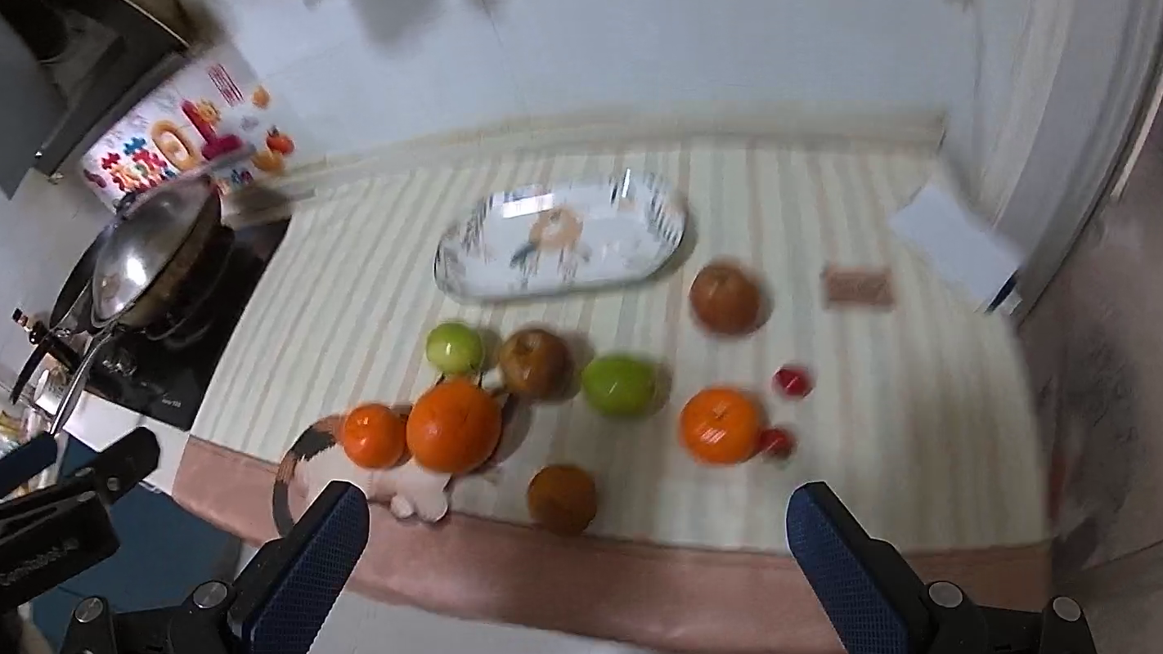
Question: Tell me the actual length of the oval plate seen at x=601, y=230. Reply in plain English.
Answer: 28.0 centimeters end to end.

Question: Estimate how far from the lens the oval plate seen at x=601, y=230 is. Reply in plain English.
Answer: Around 54.4 centimeters.

